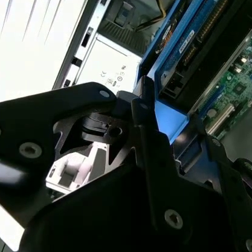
From the viewpoint of this photo, the spot at (80, 29) is 28.9 cm away.
The depth of the spot at (26, 106) is 8.4 cm.
In camera coordinates, the spot at (74, 49) has a depth of 30.4 cm.
From the disk located at (199, 46) to the spot at (75, 208) it is 10.8 cm.
